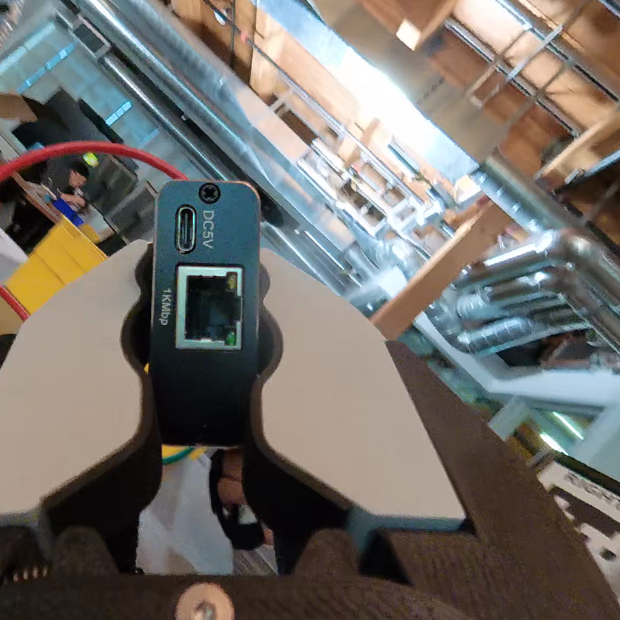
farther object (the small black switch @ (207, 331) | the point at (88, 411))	small black switch @ (207, 331)
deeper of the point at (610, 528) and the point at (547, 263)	point at (547, 263)
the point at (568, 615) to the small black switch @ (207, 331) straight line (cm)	6.7
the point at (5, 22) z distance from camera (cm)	38.5
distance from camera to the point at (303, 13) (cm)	281.4
